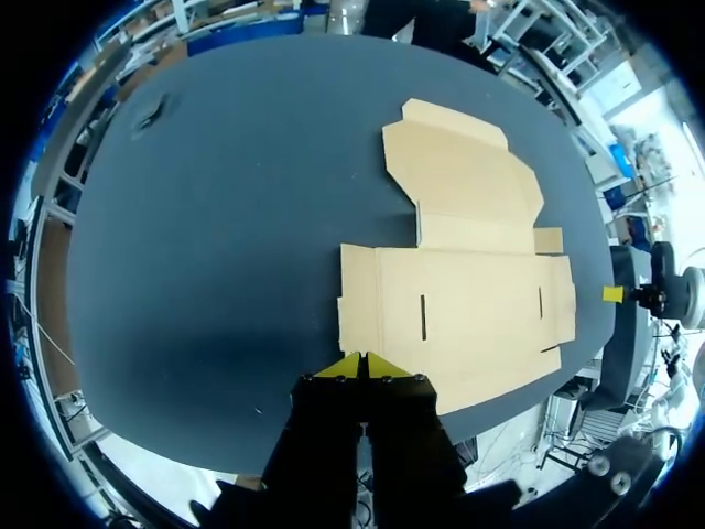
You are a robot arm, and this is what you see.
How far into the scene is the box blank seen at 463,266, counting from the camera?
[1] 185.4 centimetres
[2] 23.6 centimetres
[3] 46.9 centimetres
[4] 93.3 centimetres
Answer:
[2] 23.6 centimetres
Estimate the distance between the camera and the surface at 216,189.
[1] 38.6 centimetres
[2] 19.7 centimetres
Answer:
[2] 19.7 centimetres
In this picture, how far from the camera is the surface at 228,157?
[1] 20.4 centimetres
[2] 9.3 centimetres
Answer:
[1] 20.4 centimetres
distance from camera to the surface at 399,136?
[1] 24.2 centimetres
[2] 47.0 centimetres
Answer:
[1] 24.2 centimetres
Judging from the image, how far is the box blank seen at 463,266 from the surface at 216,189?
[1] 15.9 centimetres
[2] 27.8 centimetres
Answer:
[2] 27.8 centimetres
